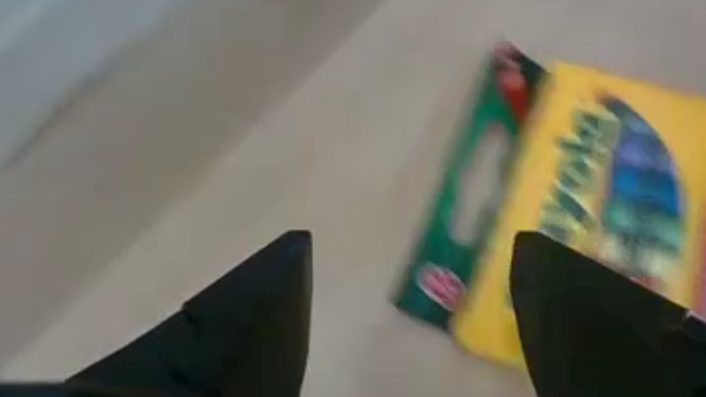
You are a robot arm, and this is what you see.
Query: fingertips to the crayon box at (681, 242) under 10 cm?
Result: yes
